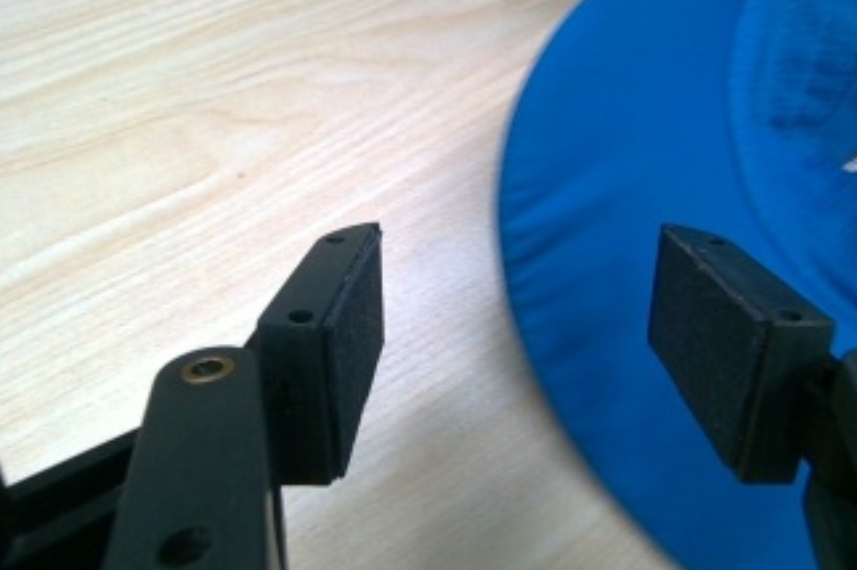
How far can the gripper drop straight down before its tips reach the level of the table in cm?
2.5 centimeters.
